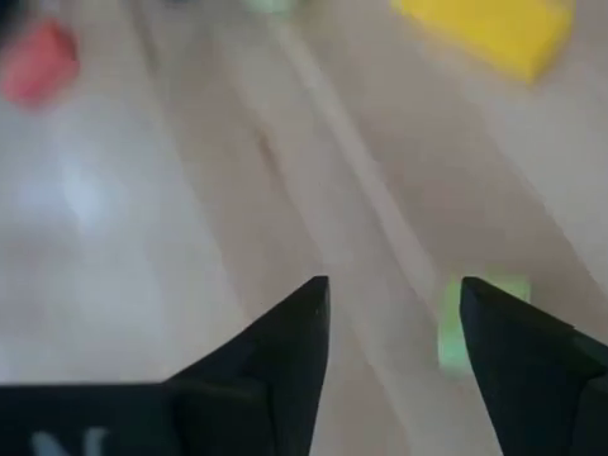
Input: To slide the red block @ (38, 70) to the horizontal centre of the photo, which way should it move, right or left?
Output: Right.
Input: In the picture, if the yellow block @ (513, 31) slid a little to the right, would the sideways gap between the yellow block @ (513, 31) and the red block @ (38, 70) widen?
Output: Yes.
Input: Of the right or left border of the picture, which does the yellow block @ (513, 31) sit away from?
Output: Left.
